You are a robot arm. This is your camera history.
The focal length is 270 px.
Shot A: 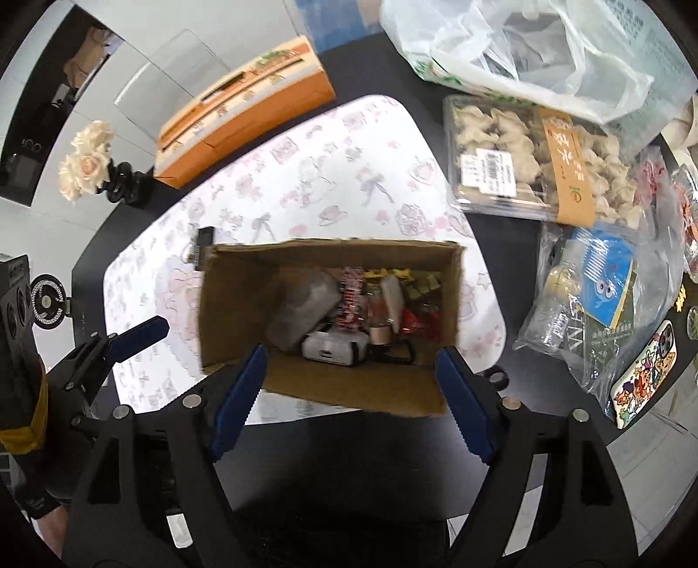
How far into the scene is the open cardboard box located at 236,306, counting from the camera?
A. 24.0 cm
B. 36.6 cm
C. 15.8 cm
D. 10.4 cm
A.
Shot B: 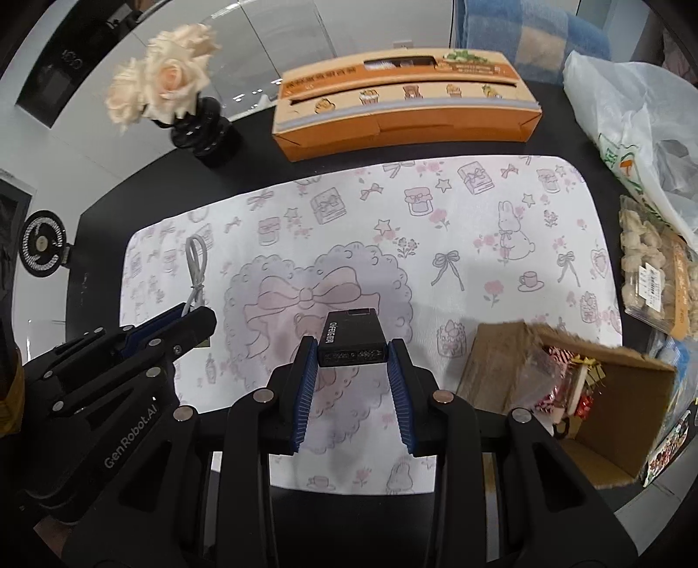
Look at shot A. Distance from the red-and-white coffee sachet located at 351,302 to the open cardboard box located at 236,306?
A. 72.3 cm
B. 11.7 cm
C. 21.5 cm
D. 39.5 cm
B.
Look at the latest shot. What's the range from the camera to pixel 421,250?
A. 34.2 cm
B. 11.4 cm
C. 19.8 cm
C.
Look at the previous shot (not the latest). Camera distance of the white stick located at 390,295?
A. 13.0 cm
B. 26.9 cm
B.
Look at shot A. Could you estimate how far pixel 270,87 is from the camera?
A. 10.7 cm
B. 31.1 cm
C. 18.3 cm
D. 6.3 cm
B.
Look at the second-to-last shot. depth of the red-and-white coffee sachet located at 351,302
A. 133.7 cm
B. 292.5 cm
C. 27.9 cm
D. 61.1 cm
C.
